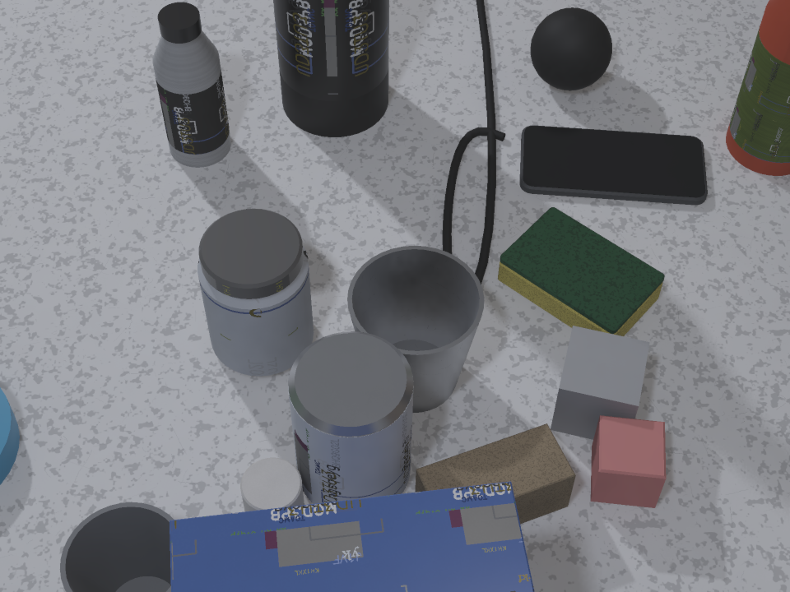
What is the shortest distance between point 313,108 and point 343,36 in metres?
0.079

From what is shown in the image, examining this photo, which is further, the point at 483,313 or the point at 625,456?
the point at 483,313

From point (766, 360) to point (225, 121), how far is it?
443 millimetres

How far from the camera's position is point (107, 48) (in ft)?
3.482

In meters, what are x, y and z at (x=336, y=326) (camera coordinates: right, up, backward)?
(-0.042, -0.021, -0.886)

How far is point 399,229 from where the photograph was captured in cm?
94.1

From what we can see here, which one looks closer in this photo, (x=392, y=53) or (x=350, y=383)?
(x=350, y=383)

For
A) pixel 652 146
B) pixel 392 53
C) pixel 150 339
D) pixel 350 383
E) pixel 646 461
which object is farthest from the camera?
pixel 392 53

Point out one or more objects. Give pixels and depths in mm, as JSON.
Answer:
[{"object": "can", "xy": [351, 417], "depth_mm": 712}, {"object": "cube", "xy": [598, 381], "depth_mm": 798}]

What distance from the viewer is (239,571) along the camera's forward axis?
54.5 cm

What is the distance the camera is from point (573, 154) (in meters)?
0.979

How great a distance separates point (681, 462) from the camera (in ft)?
2.694

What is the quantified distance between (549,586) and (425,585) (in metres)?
0.246

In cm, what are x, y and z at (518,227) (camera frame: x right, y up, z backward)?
(9.4, 5.2, -94.4)

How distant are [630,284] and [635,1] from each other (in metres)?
0.345

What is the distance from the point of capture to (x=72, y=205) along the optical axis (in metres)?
0.953

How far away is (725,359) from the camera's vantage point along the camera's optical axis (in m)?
0.871

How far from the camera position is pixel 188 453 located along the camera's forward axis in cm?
82.2
